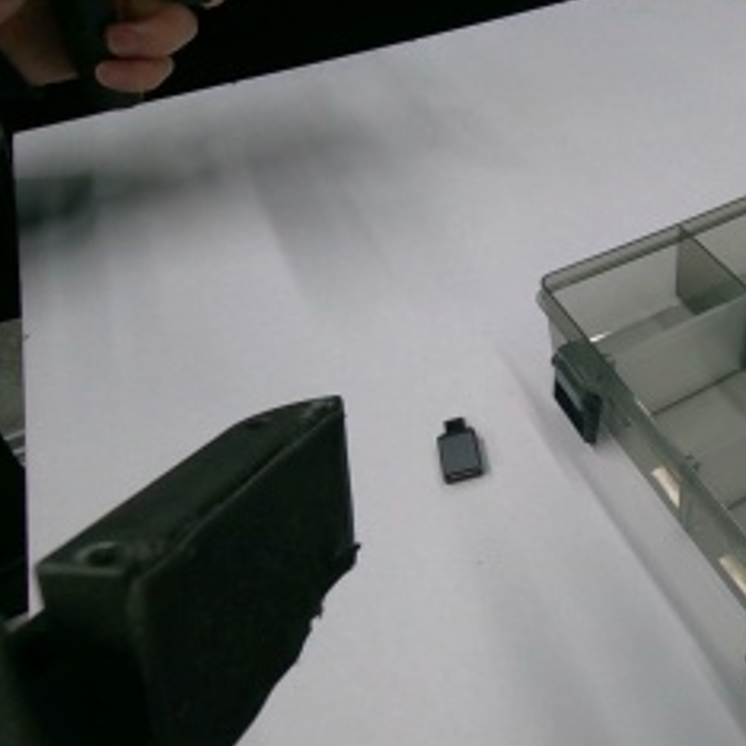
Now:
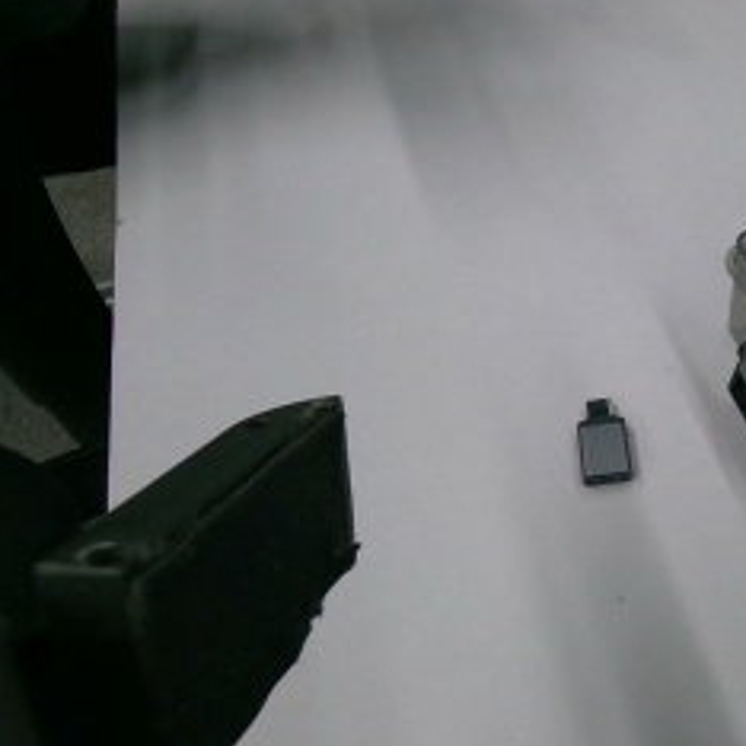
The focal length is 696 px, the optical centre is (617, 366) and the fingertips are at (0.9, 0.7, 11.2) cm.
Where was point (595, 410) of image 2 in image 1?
[451, 426]
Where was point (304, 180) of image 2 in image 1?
[197, 287]
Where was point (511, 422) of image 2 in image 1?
[384, 445]
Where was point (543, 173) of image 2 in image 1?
[402, 262]
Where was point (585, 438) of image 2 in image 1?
[443, 447]
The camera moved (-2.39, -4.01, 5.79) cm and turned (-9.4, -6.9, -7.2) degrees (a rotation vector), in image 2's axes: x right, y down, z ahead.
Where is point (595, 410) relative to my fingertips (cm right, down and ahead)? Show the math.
Match in image 1: (451, 426)
Lens distortion: small
Without the rotation = (451, 426) rotated by (9.4, 6.9, 7.2) degrees = (538, 296)
Parallax in y = 296 - 410 = -114 px
Pixels from centre = 296 - 366 = -70 px
Depth = (focal length * move down - pixels from centre * move ahead) / parallax = (696 * (-4.01) - (-70) * 5.79) / (-114) = (-2790.96 - (-405.3)) / (-114) = -2385.66 / (-114) = 20.9 cm
Right of the camera = (x - centre x) * depth / focal length = (595 - 617) * 20.9 / 696 = -0.7 cm
Down from the camera = (y - centre y) * depth / focal length = (410 - 366) * 20.9 / 696 = 1.3 cm
From the fingertips = (right, down, depth) - fingertips = (-0.7, 1.3, 20.9) - (0.9, 0.7, 11.2) = (-1.6, 0.6, 9.7) cm
Is that point where the fingertips would close? no
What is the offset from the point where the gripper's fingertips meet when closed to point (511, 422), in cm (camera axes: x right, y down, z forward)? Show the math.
Match in image 1: (384, 445)
Lens distortion: small
Without the rotation = (384, 445) rotated by (9.4, 6.9, 7.2) degrees = (474, 306)
Parallax in y = 306 - 422 = -116 px
Pixels from centre = 306 - 366 = -60 px
Depth = (focal length * move down - pixels from centre * move ahead) / parallax = (696 * (-4.01) - (-60) * 5.79) / (-116) = (-2790.96 - (-347.4)) / (-116) = -2443.56 / (-116) = 21.1 cm
Right of the camera = (x - centre x) * depth / focal length = (511 - 617) * 21.1 / 696 = -3.2 cm
Down from the camera = (y - centre y) * depth / focal length = (422 - 366) * 21.1 / 696 = 1.7 cm
From the fingertips = (right, down, depth) - fingertips = (-3.2, 1.7, 21.1) - (0.9, 0.7, 11.2) = (-4.1, 1.0, 9.9) cm
Is that point where the fingertips would close? no
